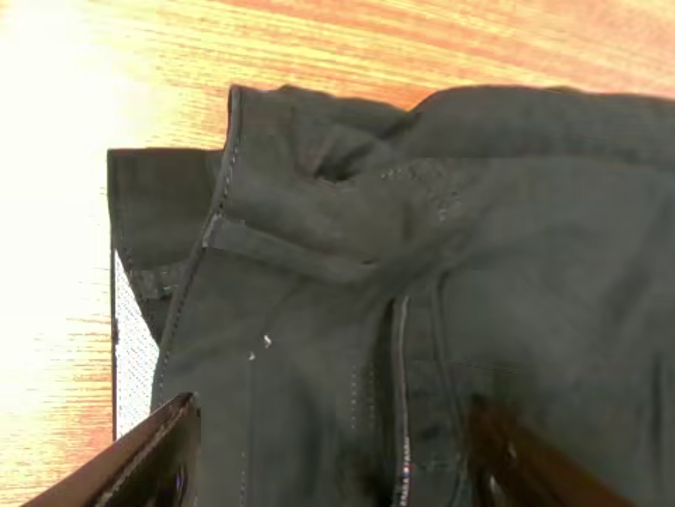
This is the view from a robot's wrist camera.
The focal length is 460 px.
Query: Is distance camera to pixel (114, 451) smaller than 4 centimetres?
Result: no
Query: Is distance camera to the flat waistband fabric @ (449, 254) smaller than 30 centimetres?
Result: yes
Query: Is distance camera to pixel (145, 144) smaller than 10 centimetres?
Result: no
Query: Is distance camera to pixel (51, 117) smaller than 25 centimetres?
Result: yes
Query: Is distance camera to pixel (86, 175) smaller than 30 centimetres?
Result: yes
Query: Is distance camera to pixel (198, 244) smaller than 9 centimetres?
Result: no
